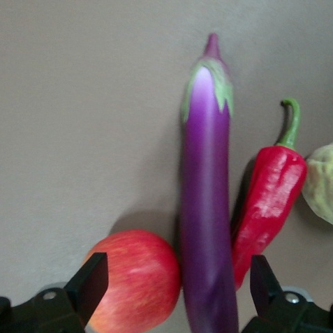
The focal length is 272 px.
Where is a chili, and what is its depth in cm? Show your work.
Location: (270, 195)
Opposite edges: (248, 189), (293, 202)
Apparent span = sqrt((293 - 248)^2 + (202 - 189)^2) = 47 px
True span: about 3.6 cm
Depth = focal length * true span / apparent span = 272 * 3.6 / 47 = 20.8 cm
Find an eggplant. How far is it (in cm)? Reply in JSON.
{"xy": [207, 195], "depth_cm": 19.6}
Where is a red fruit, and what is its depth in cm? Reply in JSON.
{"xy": [134, 280], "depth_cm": 18.0}
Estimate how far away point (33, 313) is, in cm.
9.9
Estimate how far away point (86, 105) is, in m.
0.229
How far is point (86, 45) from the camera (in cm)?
22.5
